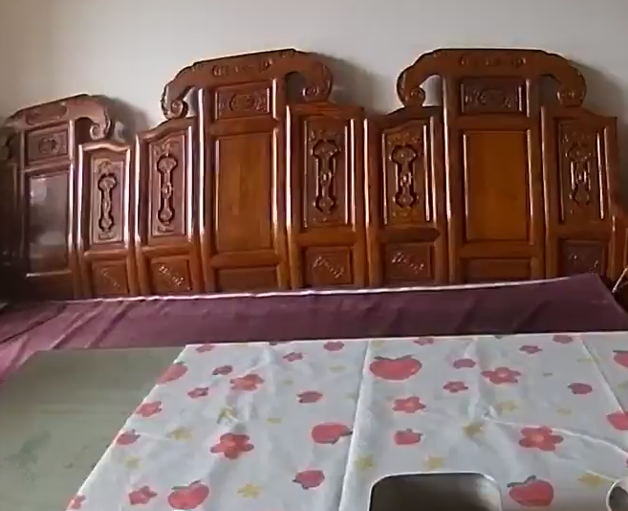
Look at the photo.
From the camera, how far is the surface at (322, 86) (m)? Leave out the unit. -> 1.65
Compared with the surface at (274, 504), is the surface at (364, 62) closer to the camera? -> No.
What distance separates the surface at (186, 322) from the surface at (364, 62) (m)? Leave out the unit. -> 0.87
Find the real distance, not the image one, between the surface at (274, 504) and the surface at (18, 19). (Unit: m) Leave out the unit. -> 1.95
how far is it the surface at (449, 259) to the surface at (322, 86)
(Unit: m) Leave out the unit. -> 0.62
